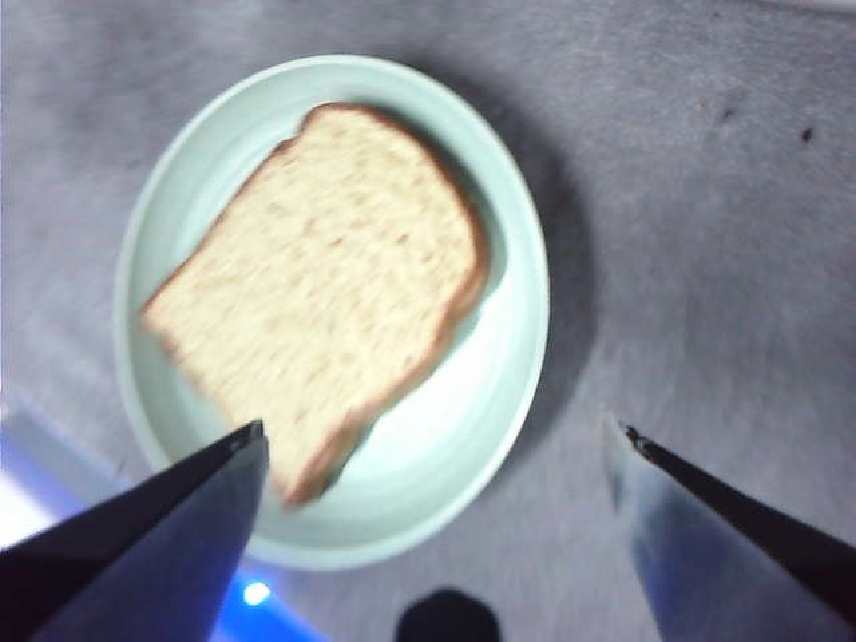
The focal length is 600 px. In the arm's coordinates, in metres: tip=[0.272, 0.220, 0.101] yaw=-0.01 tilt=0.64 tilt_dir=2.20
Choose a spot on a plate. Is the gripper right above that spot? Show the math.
Plate: pixel (435, 447)
Going straight down, the gripper lands at: (544, 422)
Gap right in the image ≈ -0.042 m
Gap up in the image ≈ -0.010 m
Image right, in the arm's axes = (cos(yaw), sin(yaw)) = (cos(-0.01), sin(-0.01)) = (1.000, -0.010)
Image up, in the arm's axes = (-sin(yaw), cos(yaw)) = (0.010, 1.000)
Move = gap right * image right + gap up * image up = -0.042 * (1.000, -0.010) + (-0.010) * (0.010, 1.000) = (-0.042, -0.010) m
New position = tip + move = (0.272, 0.220) + (-0.042, -0.010) = (0.230, 0.210) m
Distance to move = sqrt((-0.042)^2 + (-0.010)^2) = 0.043 m
Lined up (within 0.02 m)? 0.043 >= 0.02, so no
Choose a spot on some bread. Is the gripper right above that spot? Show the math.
Bread: pixel (318, 300)
Going straight down, the gripper lands at: (544, 422)
Gap right in the image ≈ -0.085 m
Gap up in the image ≈ 0.047 m
Image right, in the arm's axes = (cos(yaw), sin(yaw)) = (cos(-0.01), sin(-0.01)) = (1.000, -0.010)
Image up, in the arm's axes = (-sin(yaw), cos(yaw)) = (0.010, 1.000)
Move = gap right * image right + gap up * image up = -0.085 * (1.000, -0.010) + 0.047 * (0.010, 1.000) = (-0.085, 0.048) m
New position = tip + move = (0.272, 0.220) + (-0.085, 0.048) = (0.187, 0.268) m
Distance to move = sqrt((-0.085)^2 + 0.048^2) = 0.098 m
Lined up (within 0.02 m)? 0.098 >= 0.02, so no
